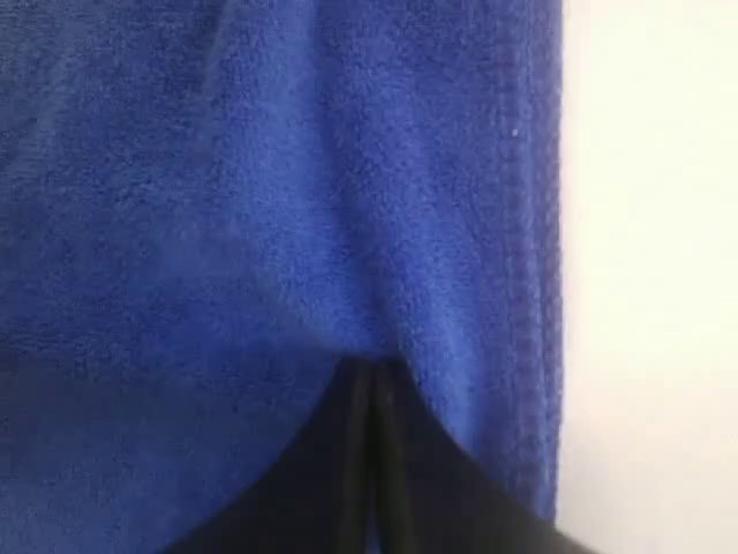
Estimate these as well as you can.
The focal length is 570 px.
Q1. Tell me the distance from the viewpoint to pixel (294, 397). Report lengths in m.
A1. 0.114 meters

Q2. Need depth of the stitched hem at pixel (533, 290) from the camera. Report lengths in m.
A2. 0.110 meters

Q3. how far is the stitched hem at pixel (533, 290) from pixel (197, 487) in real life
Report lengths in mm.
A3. 78 millimeters

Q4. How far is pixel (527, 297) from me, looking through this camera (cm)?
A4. 11.0 centimeters

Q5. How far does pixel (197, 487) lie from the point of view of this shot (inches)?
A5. 4.6 inches

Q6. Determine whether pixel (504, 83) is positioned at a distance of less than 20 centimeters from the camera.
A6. yes

